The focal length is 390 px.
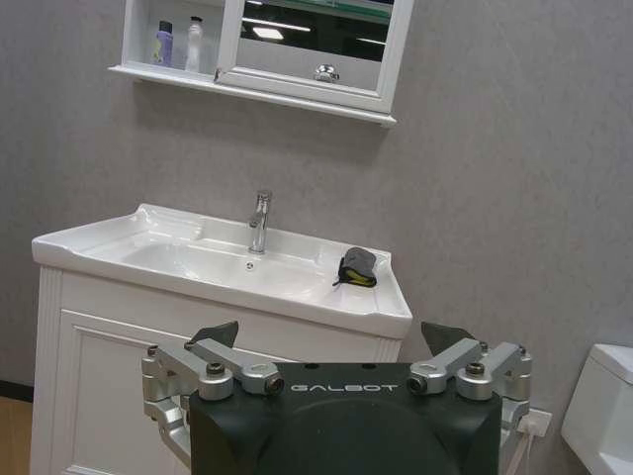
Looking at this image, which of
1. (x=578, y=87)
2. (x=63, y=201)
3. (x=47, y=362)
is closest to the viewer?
(x=47, y=362)

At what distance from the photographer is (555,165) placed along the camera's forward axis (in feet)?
3.62

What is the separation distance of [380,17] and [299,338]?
0.83m

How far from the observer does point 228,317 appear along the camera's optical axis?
784mm

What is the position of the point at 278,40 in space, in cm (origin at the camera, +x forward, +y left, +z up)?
(103.2, 8.8, 53.6)

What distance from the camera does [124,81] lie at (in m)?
1.16

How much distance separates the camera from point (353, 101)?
101.7cm

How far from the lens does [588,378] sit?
1172 millimetres

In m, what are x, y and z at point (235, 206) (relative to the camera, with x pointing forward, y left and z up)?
(1.212, 0.236, 0.104)

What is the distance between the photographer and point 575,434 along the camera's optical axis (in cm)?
118.8

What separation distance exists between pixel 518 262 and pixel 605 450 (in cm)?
57.1

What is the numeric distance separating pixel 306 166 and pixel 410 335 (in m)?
0.63

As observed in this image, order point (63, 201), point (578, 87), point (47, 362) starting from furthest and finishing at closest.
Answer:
point (63, 201) → point (578, 87) → point (47, 362)

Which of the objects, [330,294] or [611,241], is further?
[611,241]

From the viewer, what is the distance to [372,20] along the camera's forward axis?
100.1 cm

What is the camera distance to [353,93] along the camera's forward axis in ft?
3.32

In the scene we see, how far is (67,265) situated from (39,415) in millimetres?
380

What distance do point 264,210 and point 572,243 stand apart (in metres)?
0.92

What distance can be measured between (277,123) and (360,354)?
0.72 m

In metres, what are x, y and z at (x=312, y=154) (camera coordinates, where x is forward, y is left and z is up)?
(1.160, -0.002, 0.254)

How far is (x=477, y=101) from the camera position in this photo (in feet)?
3.58

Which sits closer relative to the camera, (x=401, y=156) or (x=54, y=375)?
(x=54, y=375)

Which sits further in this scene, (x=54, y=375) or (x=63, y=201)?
(x=63, y=201)
